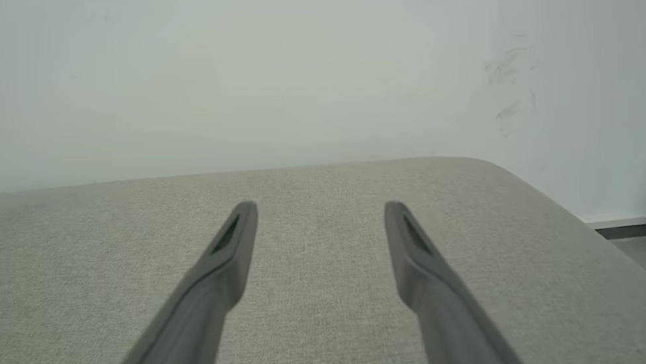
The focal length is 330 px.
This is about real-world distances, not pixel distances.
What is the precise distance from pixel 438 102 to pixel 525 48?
0.18m

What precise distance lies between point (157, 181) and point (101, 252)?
185 millimetres

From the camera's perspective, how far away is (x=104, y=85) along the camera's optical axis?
1.994 ft

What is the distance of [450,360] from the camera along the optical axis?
6.3 centimetres

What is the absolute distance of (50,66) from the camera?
23.18 inches

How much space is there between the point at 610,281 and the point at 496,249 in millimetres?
93

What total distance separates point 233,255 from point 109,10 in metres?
0.67

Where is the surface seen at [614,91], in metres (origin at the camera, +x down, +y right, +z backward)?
(-0.185, 0.600, -0.663)

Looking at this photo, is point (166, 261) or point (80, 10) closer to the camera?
point (166, 261)

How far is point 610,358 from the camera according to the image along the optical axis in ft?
0.70

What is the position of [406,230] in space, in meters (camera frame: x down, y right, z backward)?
(0.014, 0.024, -0.092)

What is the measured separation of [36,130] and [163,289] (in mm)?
605

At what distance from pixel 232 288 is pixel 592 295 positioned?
1.014ft

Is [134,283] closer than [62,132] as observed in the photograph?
Yes

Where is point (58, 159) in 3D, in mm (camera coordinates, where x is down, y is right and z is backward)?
(-48, -558, -661)

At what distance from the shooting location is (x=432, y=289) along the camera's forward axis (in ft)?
0.25

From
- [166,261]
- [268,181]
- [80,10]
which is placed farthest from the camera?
[80,10]

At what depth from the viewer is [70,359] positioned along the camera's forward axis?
0.22m

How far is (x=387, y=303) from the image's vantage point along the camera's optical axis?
10.04 inches

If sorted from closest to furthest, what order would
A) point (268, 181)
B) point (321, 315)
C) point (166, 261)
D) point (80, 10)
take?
point (321, 315) < point (166, 261) < point (268, 181) < point (80, 10)

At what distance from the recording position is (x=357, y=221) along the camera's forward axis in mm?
351

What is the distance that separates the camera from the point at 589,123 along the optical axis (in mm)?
688

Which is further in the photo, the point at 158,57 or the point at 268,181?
the point at 158,57
